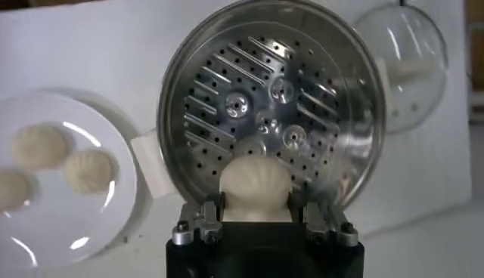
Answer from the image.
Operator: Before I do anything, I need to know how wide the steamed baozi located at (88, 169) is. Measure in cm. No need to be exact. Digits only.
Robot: 9
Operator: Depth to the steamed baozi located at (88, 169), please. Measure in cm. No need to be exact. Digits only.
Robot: 46
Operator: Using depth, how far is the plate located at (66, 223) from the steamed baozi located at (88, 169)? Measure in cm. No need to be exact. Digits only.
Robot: 11
